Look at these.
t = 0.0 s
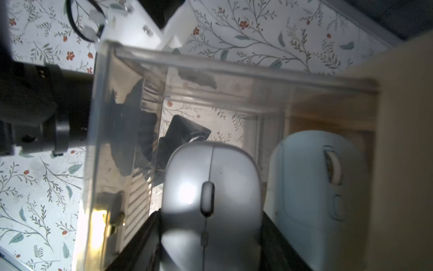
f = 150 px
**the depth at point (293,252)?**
6.4 centimetres

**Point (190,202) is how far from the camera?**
7.7 centimetres

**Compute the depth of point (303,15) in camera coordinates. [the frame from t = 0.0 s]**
27.4 centimetres

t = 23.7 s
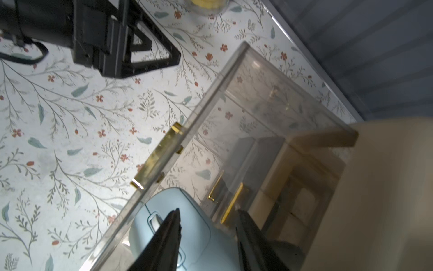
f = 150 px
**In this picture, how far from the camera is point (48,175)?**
26.1 centimetres

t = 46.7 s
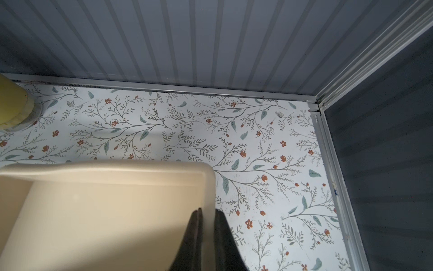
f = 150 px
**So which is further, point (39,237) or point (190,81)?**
point (190,81)

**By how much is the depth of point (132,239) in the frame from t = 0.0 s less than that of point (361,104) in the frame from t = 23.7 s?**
31.7 centimetres

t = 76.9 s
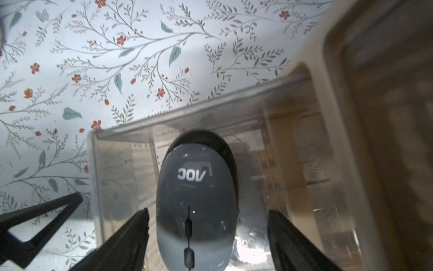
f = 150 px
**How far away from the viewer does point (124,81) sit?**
23.6 centimetres

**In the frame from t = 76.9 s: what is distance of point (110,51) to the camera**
24.2 centimetres

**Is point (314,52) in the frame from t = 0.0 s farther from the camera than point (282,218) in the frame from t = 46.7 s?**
no

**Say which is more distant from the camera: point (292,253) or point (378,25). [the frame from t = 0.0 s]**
point (378,25)

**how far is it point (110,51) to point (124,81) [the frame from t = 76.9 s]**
5.5 centimetres

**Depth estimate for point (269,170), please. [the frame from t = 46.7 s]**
38.6 centimetres

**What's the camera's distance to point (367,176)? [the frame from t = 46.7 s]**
36.9 centimetres

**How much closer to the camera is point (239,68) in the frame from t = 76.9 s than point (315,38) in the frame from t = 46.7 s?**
11.6 centimetres

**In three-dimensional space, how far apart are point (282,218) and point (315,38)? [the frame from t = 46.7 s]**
39.0 centimetres

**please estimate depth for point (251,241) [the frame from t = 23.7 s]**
7.2 centimetres

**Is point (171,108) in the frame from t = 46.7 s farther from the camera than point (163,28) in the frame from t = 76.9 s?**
yes

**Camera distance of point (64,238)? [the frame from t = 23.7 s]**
25.7 centimetres

